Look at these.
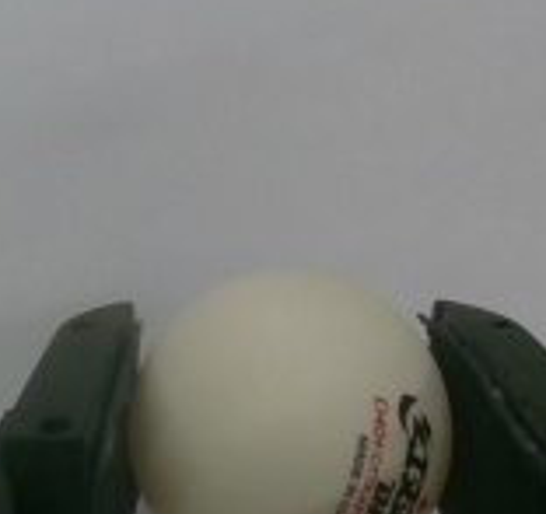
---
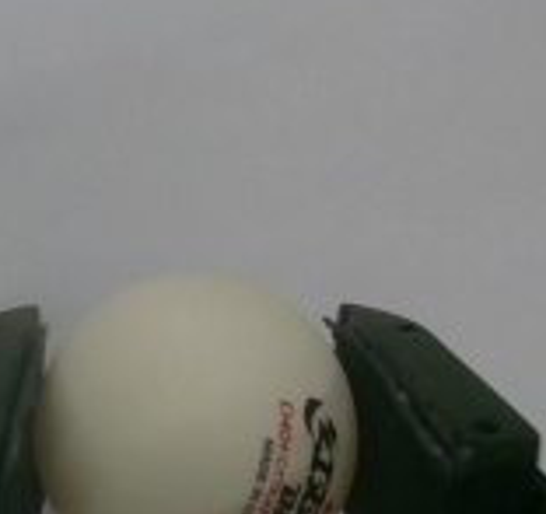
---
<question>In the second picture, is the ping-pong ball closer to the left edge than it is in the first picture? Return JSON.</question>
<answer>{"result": "yes"}</answer>
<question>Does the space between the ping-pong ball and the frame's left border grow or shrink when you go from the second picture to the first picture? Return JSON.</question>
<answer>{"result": "grow"}</answer>
